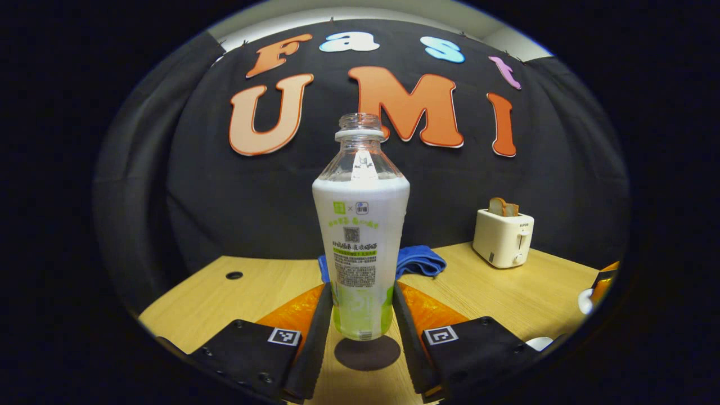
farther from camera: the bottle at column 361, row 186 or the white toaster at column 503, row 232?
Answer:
the white toaster
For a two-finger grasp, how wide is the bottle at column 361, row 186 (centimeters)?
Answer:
5.0 cm
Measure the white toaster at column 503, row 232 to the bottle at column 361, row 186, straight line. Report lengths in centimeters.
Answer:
48.4 cm
